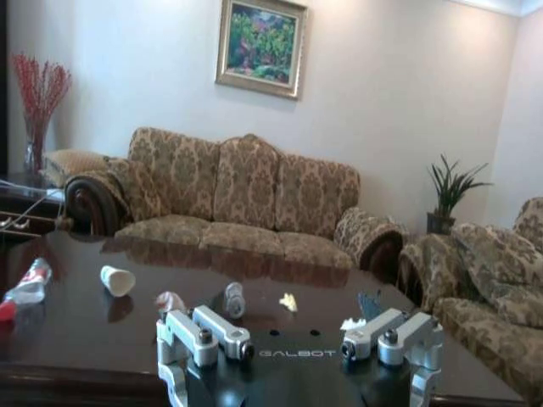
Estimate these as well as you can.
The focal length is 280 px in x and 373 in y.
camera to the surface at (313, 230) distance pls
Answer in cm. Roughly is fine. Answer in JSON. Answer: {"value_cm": 243}
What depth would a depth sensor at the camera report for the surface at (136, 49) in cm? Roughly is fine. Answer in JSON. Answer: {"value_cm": 253}
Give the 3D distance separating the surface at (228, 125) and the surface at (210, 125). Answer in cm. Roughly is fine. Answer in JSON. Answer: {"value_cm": 17}
